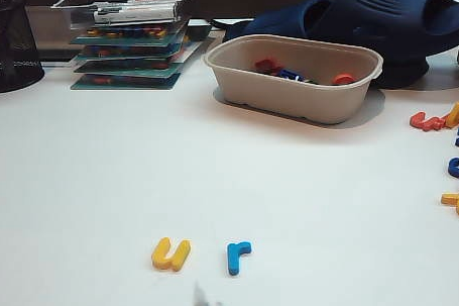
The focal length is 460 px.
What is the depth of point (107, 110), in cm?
51.7
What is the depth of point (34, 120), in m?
0.50
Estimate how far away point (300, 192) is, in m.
0.37
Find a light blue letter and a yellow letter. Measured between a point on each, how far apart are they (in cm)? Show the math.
Light blue letter: at (234, 256), depth ≈ 30.5 cm
Yellow letter: at (169, 255), depth ≈ 31.6 cm
Difference across the image ≈ 4.5 cm
Depth difference = 31.6 - 30.5 = 1.1 cm
Total distance = √(difference across the image² + depth difference²) = √(4.5² + 1.1²) = 4.6 cm
